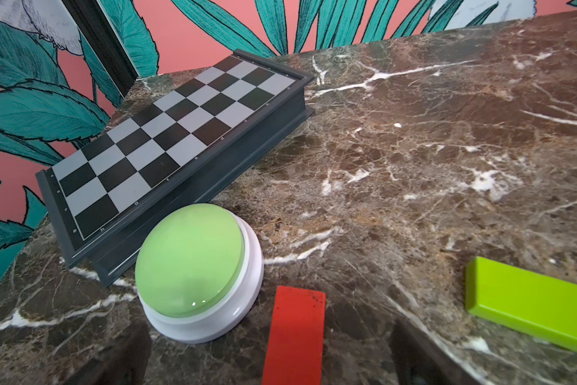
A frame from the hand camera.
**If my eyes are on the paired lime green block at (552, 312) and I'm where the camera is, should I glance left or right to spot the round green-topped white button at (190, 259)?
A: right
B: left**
B

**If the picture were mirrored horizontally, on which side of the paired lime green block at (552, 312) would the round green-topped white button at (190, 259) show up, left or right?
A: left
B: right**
B

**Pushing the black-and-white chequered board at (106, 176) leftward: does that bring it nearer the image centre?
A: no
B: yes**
A

